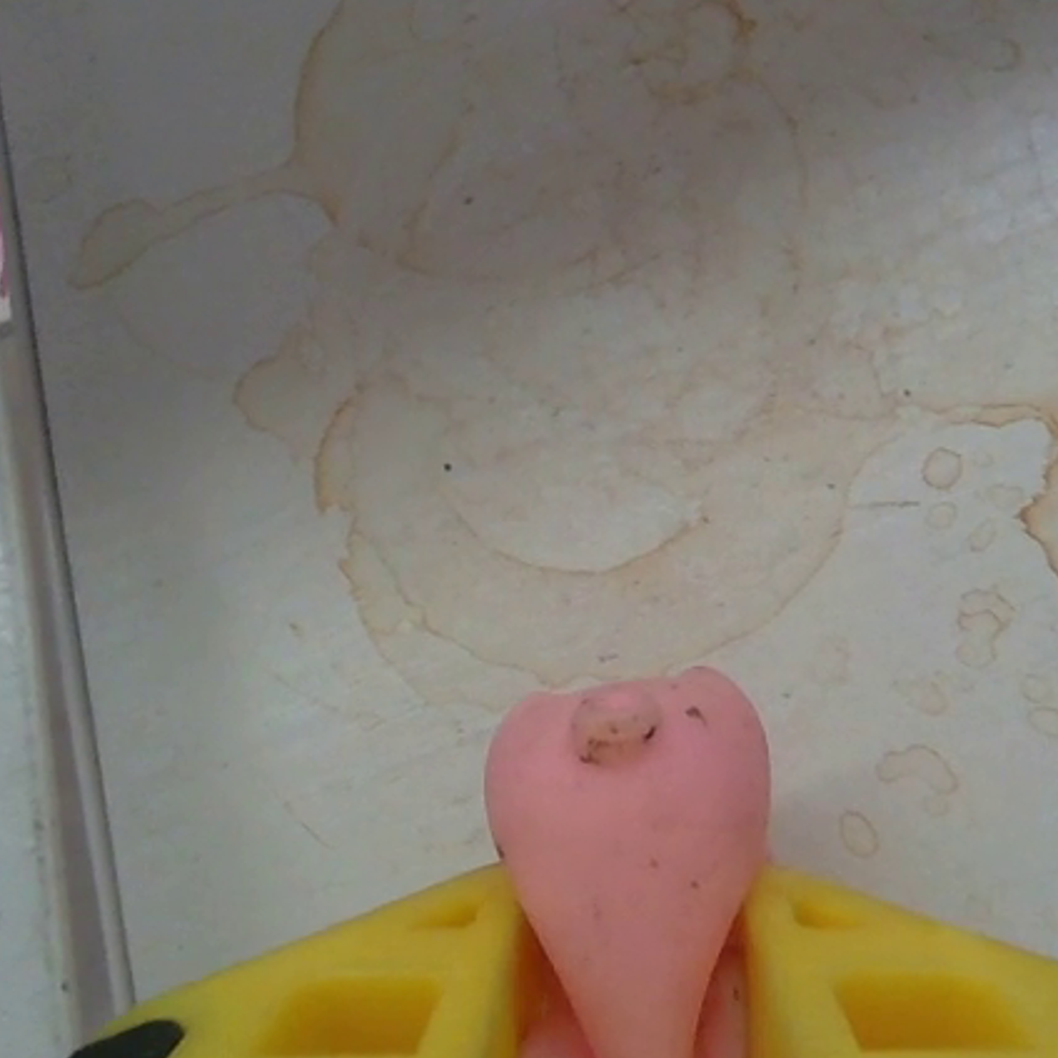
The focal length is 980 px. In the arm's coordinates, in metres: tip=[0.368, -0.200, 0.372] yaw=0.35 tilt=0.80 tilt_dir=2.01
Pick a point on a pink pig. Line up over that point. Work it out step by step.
Pink pig: pixel (627, 804)
Going straight down, the gripper lands at: (635, 915)
Gap right in the picture ≈ 0.001 m
Gap up in the picture ≈ 0.009 m
Picture right, in the arm's axes = (cos(yaw), sin(yaw)) = (cos(0.35), sin(0.35)) = (0.939, 0.343)
Picture up, in the arm's axes = (-sin(yaw), cos(yaw)) = (-0.343, 0.939)
Move = gap right × picture right + gap up × picture up = 0.001 × (0.939, 0.343) + 0.009 × (-0.343, 0.939) = (-0.002, 0.009) m
Goal = tip + move = (0.368, -0.200) + (-0.002, 0.009) = (0.366, -0.191) m
Distance to move = √((-0.002)² + 0.009²) = 0.009 m
Lined up before the move (within 0.02 m)? 0.009 < 0.02, so yes
